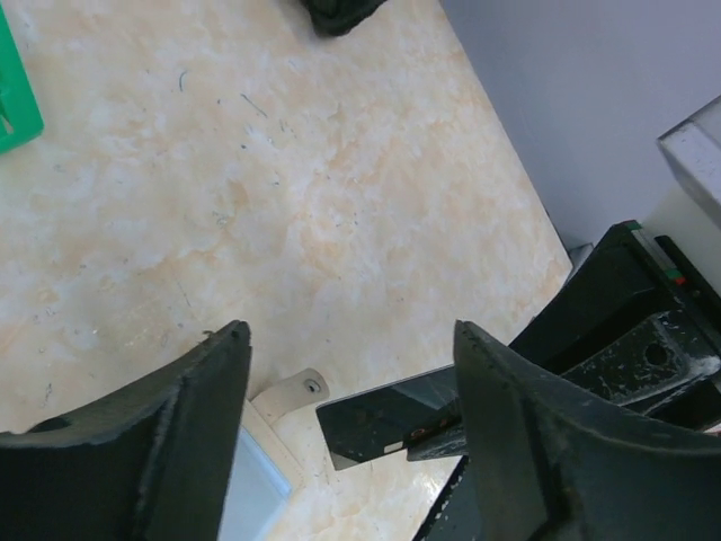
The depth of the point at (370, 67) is 474mm.
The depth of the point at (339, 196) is 397mm.
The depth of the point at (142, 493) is 74mm.
